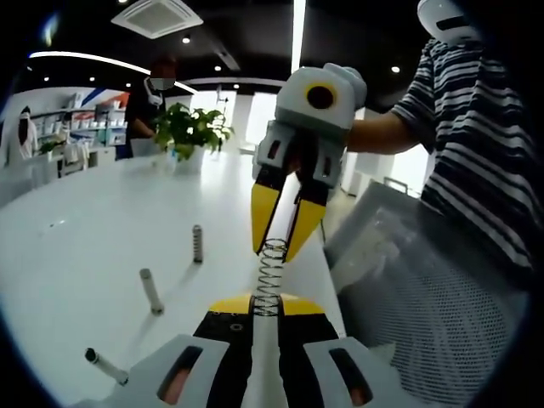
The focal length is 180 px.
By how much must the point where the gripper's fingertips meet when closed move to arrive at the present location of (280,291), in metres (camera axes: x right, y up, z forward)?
(0.011, -0.047, 0.105)

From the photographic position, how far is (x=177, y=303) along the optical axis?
6.49 inches

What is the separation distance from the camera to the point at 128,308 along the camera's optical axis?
133mm

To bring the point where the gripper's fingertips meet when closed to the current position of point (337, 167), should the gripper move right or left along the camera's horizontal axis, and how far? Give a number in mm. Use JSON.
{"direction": "right", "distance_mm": 60}

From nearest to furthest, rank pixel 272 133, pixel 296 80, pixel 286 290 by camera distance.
pixel 296 80 → pixel 272 133 → pixel 286 290

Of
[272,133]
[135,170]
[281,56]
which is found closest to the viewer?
[272,133]

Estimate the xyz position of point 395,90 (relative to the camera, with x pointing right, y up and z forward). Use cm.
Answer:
(270.3, 256.4, 244.7)

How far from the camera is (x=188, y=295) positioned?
0.597 feet

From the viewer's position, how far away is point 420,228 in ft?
0.63

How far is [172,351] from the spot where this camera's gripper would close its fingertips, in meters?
0.08

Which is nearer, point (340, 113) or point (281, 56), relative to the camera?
point (340, 113)

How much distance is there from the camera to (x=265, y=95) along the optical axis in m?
4.21

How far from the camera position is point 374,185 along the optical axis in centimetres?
29.4

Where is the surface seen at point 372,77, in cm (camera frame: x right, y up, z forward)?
(214.1, 274.2, 246.7)

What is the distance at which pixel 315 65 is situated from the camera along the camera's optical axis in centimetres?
279.8

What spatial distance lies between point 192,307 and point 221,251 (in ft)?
0.40

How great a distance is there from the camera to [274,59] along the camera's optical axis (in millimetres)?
2968

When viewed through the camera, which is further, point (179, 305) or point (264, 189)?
point (179, 305)

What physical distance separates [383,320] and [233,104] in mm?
5403

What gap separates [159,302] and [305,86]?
0.25m

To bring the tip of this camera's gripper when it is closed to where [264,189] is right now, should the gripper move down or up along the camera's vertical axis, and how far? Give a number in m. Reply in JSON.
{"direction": "up", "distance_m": 0.074}

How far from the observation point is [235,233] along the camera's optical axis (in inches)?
13.49

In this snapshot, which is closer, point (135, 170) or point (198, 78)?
point (135, 170)

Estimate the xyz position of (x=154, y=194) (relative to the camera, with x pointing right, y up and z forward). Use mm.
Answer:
(-340, 49, 456)

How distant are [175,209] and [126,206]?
14.5 centimetres

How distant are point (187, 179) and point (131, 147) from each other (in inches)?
35.48

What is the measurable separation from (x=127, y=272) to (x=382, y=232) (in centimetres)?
39.5
